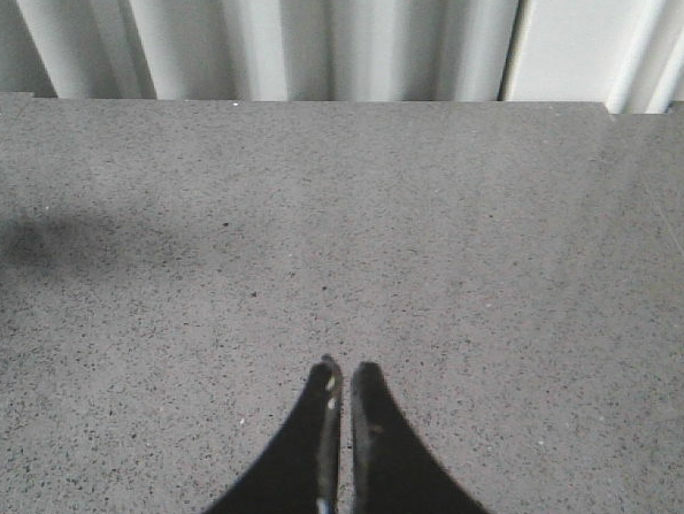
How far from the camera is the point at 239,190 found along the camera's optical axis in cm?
56.5

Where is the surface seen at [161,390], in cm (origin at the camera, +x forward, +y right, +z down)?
(41.5, -13.2, 9.7)

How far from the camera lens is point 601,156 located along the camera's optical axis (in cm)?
59.1

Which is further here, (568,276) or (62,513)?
(568,276)

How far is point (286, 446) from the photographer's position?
82 mm

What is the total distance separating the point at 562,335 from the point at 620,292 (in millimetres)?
71

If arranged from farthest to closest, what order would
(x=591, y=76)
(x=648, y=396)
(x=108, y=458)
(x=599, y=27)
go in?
(x=591, y=76), (x=599, y=27), (x=648, y=396), (x=108, y=458)

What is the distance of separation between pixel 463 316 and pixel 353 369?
10.2 cm

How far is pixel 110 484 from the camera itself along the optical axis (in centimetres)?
37.0

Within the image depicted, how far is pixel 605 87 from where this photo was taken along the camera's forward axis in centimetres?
64.4

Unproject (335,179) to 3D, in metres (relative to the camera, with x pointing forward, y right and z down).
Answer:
(0.574, -0.007, -0.079)

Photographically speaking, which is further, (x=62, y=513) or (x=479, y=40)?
(x=479, y=40)

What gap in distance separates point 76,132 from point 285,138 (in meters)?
0.234

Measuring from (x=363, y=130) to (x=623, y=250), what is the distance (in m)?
0.293

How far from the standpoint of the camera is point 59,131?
24.97 inches

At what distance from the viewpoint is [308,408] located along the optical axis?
0.303ft

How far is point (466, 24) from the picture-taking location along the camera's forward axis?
616mm

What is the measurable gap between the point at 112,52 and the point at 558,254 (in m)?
0.560

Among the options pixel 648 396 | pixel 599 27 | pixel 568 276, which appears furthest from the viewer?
pixel 599 27

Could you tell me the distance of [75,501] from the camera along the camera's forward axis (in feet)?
1.188

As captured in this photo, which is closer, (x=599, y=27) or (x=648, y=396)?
(x=648, y=396)

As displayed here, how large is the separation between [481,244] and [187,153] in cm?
32.3

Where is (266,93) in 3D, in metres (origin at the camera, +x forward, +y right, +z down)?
(0.688, -0.093, -0.200)
